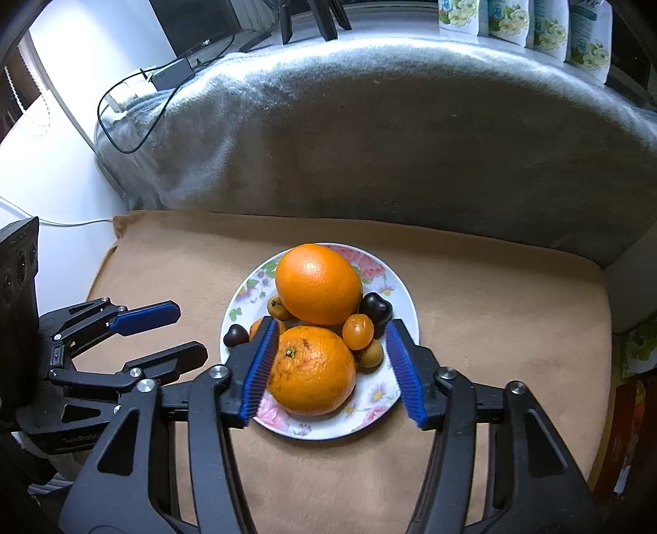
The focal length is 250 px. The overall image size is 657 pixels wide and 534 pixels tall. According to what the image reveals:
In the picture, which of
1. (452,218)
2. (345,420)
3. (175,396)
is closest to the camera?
(175,396)

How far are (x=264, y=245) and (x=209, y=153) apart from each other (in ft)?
0.404

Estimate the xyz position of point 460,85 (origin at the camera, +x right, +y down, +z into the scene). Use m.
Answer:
(0.079, -0.105, 0.110)

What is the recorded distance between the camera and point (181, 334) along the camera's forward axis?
0.255 metres

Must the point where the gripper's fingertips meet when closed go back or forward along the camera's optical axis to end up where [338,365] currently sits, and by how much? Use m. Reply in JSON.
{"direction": "forward", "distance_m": 0.030}

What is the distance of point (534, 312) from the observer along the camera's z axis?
17.7cm

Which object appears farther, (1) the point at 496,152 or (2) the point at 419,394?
(1) the point at 496,152

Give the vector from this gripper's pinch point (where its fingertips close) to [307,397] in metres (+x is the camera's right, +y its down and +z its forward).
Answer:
(-0.016, 0.055, 0.020)

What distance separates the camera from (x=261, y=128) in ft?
0.577

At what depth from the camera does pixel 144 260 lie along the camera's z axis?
33.9 cm

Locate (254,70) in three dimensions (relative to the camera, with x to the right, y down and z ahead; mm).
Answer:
(-58, -145, 148)

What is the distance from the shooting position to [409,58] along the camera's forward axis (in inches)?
4.39

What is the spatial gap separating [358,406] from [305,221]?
0.200m

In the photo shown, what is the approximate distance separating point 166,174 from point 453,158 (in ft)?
1.057

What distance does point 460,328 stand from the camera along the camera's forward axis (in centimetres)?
19.4

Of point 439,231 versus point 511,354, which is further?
point 439,231

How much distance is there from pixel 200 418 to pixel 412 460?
0.602 ft

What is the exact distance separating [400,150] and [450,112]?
5.0 cm

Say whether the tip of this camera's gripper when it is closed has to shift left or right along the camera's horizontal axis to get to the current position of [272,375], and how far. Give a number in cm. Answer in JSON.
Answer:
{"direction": "left", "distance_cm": 4.2}

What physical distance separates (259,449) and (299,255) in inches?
7.15

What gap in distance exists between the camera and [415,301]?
216 mm

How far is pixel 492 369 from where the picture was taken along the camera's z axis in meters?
0.168

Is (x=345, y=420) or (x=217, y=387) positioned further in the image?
(x=345, y=420)

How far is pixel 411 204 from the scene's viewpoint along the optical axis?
0.218 metres

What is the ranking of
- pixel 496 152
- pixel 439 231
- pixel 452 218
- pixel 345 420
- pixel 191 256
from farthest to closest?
pixel 191 256, pixel 439 231, pixel 452 218, pixel 345 420, pixel 496 152

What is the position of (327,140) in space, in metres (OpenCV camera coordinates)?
(-0.002, -0.091, 0.178)

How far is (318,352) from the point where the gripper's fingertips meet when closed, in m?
0.042
